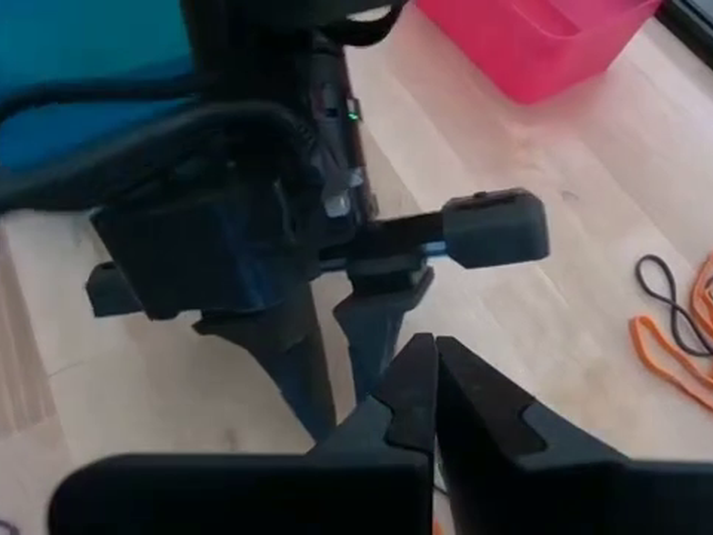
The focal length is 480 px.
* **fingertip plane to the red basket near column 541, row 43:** 253 millimeters.
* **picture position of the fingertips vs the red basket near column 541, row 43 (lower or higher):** Lower.
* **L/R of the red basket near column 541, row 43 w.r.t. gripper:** Right.
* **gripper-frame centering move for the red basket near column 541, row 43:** Right: 87 millimeters and up: 84 millimeters.
